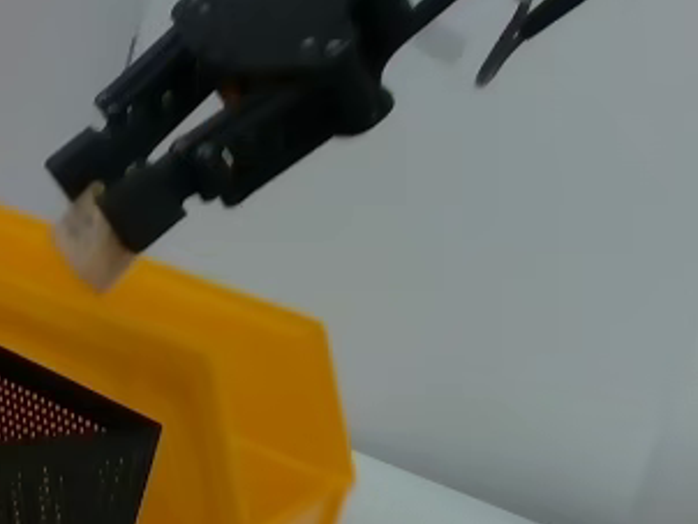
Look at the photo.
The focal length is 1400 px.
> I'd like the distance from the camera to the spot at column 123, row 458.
I'd say 38.9 cm.
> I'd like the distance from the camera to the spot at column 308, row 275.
I'd say 94.4 cm.
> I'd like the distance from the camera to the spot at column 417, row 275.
I'd say 92.6 cm.
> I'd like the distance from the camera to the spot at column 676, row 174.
I'd say 88.7 cm.
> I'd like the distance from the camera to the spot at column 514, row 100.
I'd say 90.7 cm.
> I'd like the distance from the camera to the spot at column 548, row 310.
I'd say 90.7 cm.
